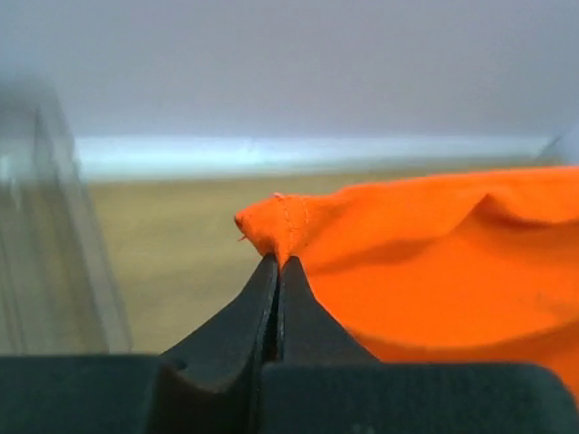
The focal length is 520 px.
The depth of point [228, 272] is 508 mm.
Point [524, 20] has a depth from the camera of 598 mm.
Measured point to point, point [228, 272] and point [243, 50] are 219 mm apart.
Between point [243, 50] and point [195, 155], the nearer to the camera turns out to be point [243, 50].
